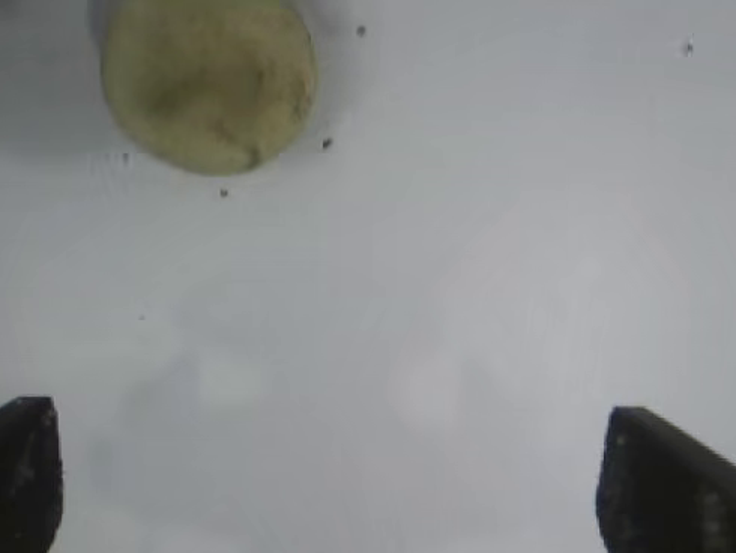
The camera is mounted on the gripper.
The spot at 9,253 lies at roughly 0.249 meters from the camera.
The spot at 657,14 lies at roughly 0.238 meters from the camera.
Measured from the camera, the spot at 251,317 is 0.256 meters away.
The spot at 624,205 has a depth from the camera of 0.251 meters.
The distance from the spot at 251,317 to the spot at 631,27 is 0.150 meters.
